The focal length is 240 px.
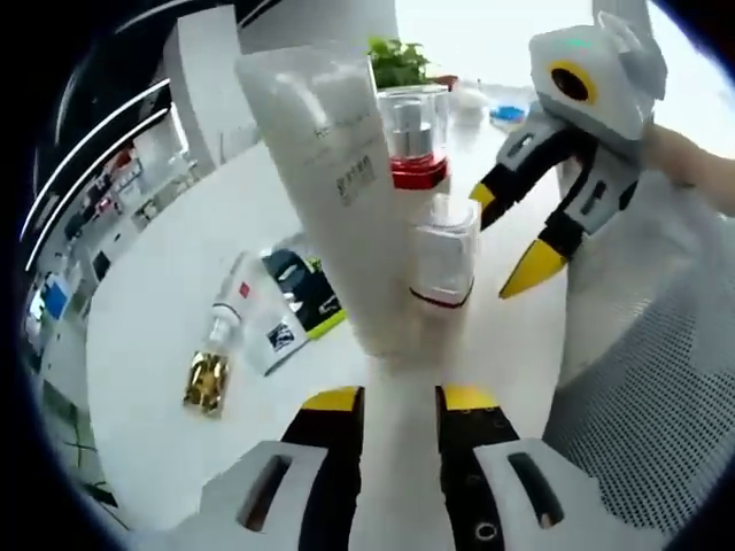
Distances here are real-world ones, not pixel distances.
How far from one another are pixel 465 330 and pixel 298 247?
0.209m

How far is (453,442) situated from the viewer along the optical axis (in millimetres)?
61

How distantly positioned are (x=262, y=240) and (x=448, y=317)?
291 mm

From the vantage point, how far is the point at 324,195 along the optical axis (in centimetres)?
6.5

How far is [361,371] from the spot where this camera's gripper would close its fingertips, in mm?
56

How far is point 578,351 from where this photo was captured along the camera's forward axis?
15.4 cm

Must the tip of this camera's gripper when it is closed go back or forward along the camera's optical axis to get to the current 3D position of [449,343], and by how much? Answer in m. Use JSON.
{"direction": "forward", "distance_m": 0.057}

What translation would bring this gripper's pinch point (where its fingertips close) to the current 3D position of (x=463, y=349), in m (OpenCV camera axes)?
(0.058, 0.001, 0.052)

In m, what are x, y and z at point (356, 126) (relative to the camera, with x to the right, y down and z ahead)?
(-0.011, -0.051, 0.067)

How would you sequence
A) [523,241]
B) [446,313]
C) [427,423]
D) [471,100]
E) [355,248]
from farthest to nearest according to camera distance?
1. [471,100]
2. [523,241]
3. [427,423]
4. [446,313]
5. [355,248]

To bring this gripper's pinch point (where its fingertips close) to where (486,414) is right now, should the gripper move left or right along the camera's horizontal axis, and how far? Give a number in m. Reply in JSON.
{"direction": "right", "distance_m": 0.037}

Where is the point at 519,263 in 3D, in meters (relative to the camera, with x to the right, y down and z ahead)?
(0.079, -0.012, 0.134)

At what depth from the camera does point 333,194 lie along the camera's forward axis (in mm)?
66

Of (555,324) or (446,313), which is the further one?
(555,324)

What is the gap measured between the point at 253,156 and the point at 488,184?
2.861 feet

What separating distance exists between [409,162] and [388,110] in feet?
0.088

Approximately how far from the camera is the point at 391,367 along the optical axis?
17.4 cm

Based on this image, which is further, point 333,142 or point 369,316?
point 369,316

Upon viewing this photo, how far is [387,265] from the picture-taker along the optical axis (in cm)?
10.1

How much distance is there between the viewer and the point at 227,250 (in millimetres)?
303

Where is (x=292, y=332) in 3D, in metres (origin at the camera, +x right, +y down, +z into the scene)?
(-0.088, 0.044, 0.200)

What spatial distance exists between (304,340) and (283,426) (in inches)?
3.00

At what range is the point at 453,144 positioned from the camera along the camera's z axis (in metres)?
0.484

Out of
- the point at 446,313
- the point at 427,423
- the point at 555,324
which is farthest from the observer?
the point at 555,324

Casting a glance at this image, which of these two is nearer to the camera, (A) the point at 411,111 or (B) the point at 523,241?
(A) the point at 411,111

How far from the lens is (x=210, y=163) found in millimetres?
1769

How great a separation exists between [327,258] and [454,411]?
73 mm
